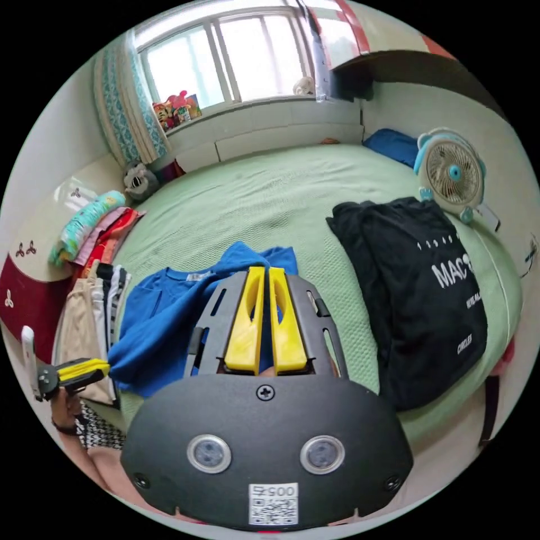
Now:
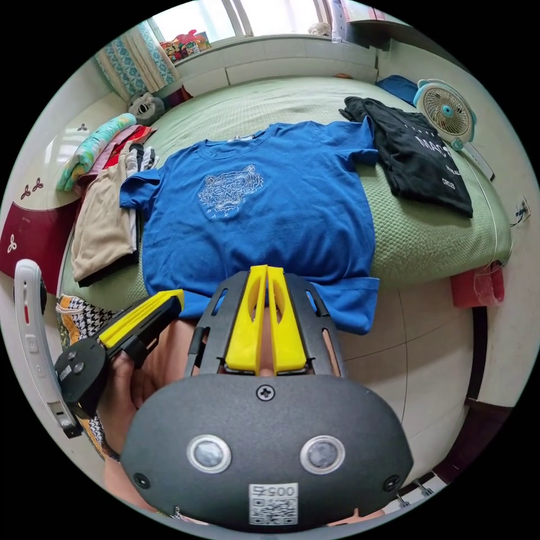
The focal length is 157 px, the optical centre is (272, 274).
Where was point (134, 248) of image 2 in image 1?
[113, 398]
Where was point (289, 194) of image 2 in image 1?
hidden
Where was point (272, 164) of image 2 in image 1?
hidden
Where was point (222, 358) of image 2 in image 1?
on the gripper
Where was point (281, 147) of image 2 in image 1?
hidden
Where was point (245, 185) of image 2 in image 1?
hidden
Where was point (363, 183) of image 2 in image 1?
hidden
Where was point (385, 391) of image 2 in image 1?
out of view
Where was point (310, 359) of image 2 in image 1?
on the gripper
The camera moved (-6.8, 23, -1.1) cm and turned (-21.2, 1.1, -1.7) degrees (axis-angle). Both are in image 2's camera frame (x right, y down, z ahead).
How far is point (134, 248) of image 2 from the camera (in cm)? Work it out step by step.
In image 1: (113, 398)
Lens distortion: too large to triangulate
Depth by eye ≈ 24.0 cm
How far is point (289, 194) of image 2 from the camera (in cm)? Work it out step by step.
In image 1: hidden, so can't triangulate
Depth by eye ≈ 21.8 cm
